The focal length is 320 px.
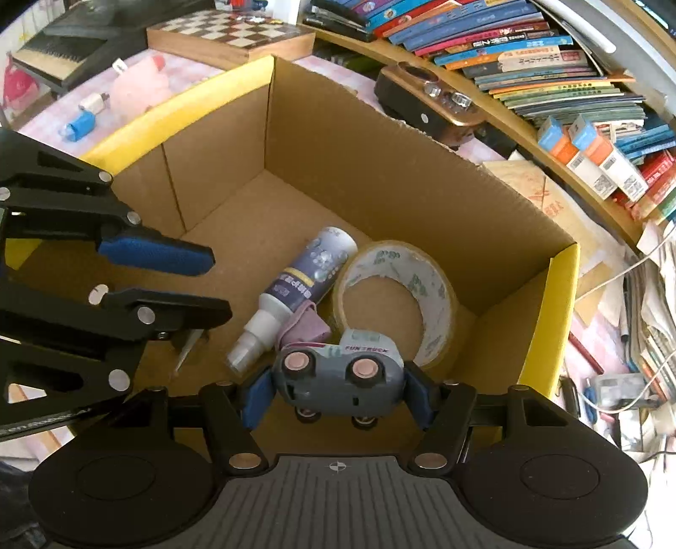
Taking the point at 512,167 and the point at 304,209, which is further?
the point at 512,167

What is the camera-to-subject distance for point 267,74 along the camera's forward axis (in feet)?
0.616

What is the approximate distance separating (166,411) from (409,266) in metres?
0.187

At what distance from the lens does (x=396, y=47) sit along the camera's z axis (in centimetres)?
43.2

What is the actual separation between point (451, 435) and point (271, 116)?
0.788ft

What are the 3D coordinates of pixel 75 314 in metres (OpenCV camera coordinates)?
(-0.076, 0.010, 0.068)

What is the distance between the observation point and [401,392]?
4.48 inches

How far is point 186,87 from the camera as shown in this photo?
339 mm

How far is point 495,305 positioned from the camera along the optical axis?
216 millimetres

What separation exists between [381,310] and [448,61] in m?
0.440

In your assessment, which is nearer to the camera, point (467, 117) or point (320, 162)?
point (320, 162)

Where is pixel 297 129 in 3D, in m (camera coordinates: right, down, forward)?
(-0.030, -0.109, 0.219)

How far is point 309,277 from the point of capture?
7.88 inches

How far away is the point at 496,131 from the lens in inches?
15.78

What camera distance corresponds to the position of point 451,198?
0.186 m

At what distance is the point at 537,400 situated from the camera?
0.072m

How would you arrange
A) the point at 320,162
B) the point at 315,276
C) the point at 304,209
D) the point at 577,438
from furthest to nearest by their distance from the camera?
1. the point at 304,209
2. the point at 320,162
3. the point at 315,276
4. the point at 577,438

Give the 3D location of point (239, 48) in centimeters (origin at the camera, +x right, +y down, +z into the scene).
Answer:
(-13.1, -30.5, 33.1)

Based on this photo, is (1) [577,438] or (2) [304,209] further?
(2) [304,209]

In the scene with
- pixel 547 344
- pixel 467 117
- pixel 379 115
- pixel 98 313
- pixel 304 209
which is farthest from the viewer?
pixel 467 117

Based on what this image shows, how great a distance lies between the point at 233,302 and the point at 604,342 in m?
0.400

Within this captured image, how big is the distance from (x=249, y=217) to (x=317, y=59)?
35.8 centimetres

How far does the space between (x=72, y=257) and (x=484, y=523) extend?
8.13 inches
